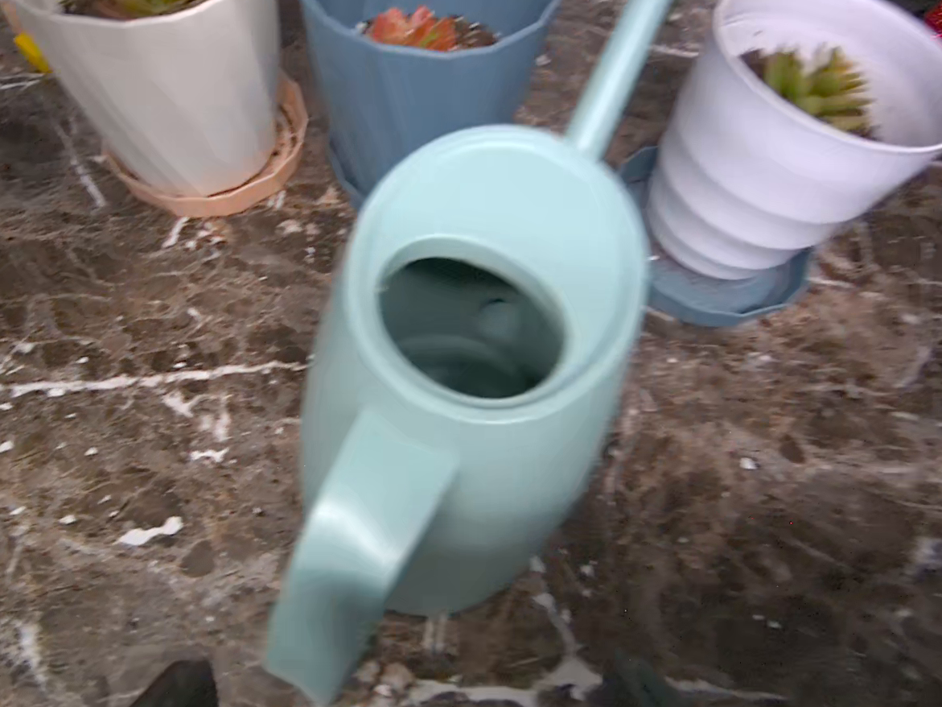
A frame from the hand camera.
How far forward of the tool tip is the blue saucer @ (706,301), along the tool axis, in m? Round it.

0.27 metres.

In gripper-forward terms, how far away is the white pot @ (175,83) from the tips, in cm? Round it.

24 centimetres.

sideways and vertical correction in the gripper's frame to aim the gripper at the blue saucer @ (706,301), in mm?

Right by 194 millimetres and down by 31 millimetres.

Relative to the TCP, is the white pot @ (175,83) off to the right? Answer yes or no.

No.

